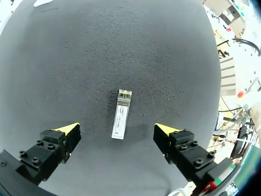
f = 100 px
Wider than 30 mm? I mean the optical module located at (121, 115). Write 1 for yes and 0 for no.
Answer: 0
